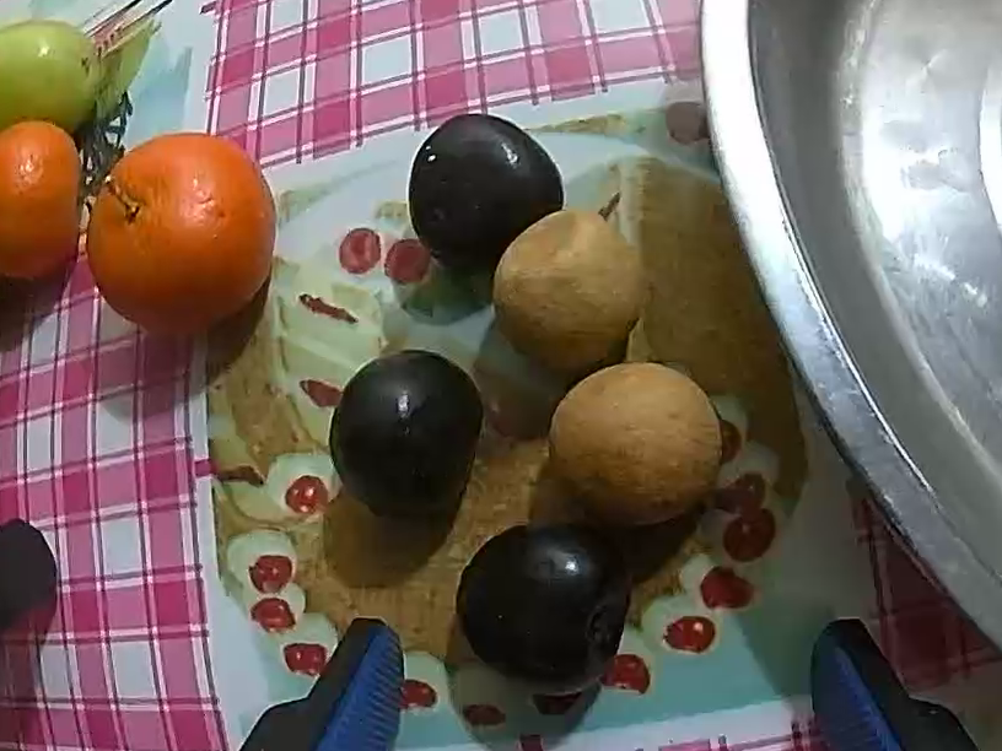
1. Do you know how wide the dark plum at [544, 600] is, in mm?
About 27 mm.
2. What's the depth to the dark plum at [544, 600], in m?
About 0.108 m.
